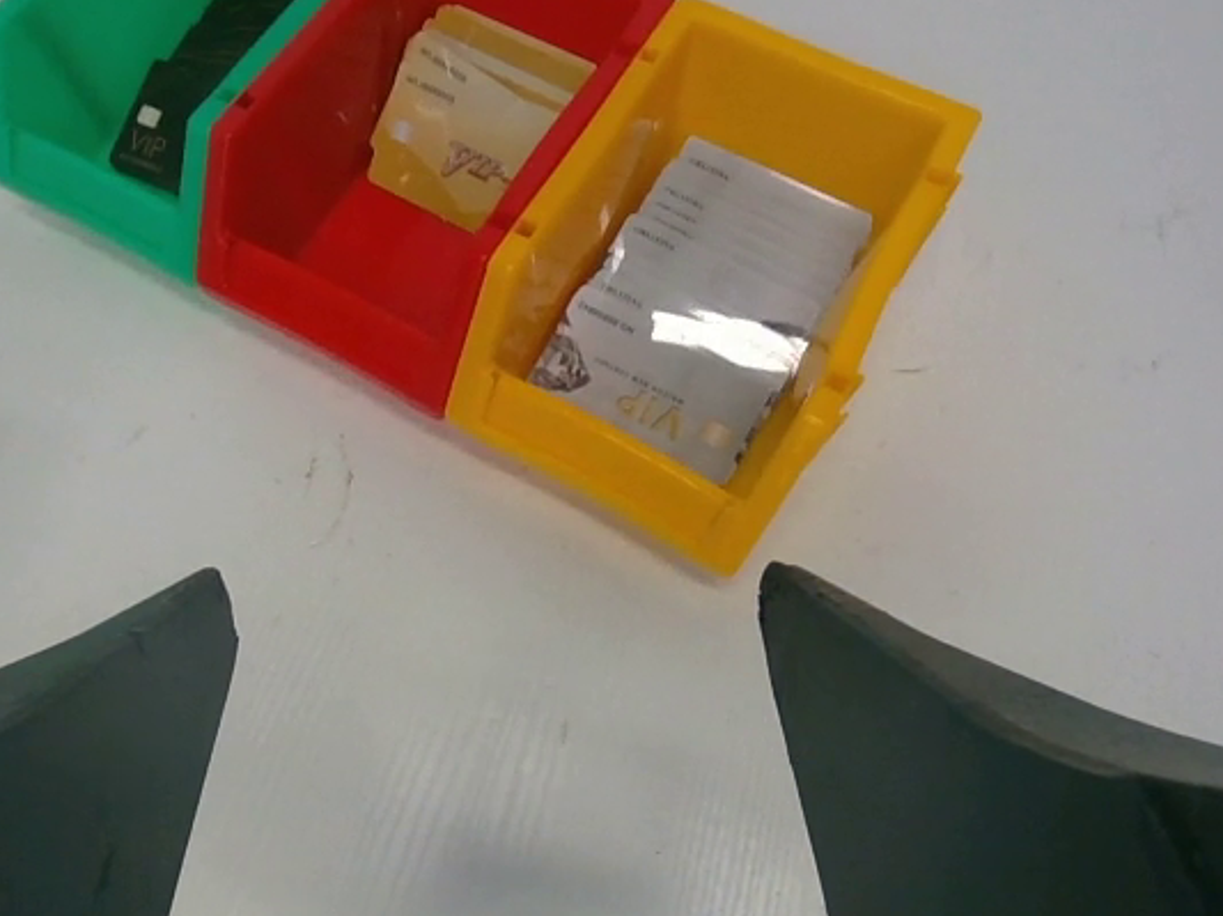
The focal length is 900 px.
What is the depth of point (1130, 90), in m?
0.405
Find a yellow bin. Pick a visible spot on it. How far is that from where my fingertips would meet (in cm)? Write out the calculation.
Where the fingertips would meet: at (499, 588), depth ~ 14.9 cm
Yellow bin: at (834, 125), depth ~ 33.6 cm
Ahead = object depth - fingertip depth = 33.6 - 14.9 = 18.7 cm
Right of the fingertips ~ 12.5 cm
Down from the fingertips ~ -15.3 cm
Distance = sqrt(ahead**2 + right**2 + down**2) = sqrt(18.7**2 + 12.5**2 + (-15.3)**2) = 27.2 cm
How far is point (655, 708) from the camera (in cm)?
31.9
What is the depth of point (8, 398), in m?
0.382
